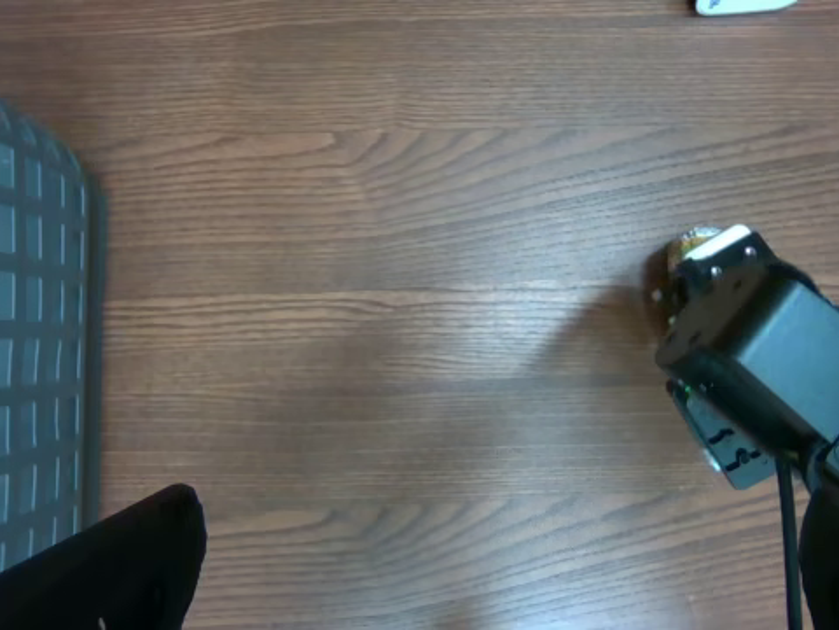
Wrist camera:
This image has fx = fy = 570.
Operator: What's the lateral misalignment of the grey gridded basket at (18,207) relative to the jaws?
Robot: 27.6 centimetres to the left
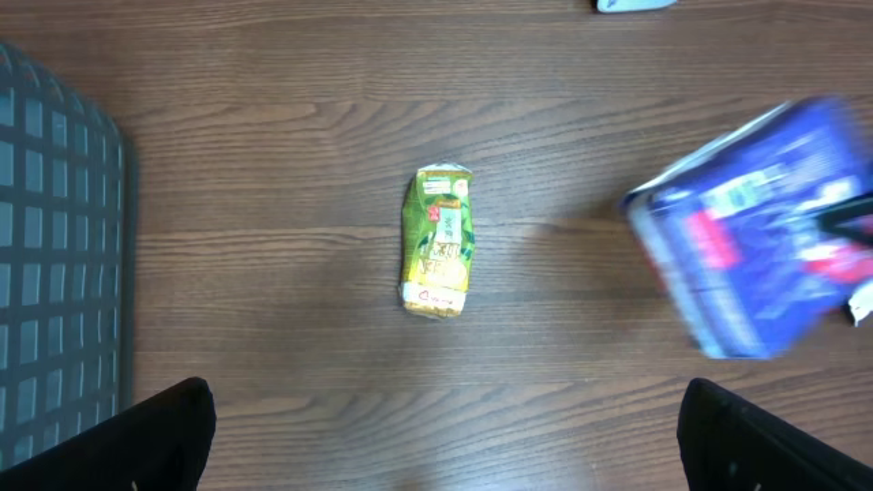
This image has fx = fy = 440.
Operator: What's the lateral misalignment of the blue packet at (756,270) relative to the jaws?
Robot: 18.9 centimetres to the right
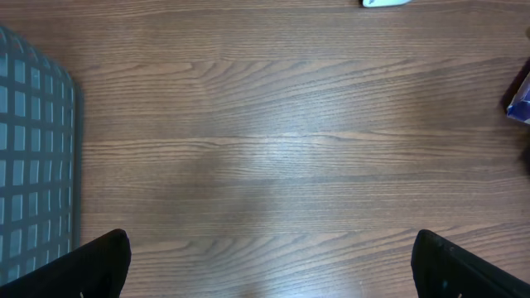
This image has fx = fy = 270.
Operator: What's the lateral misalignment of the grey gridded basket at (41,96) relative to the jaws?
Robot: 27.6 centimetres to the left
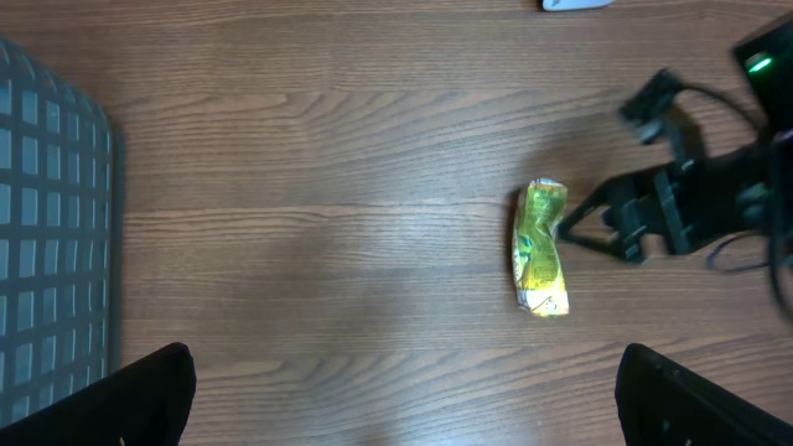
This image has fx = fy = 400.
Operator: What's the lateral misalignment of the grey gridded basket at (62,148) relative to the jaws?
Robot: 27.6 centimetres to the left
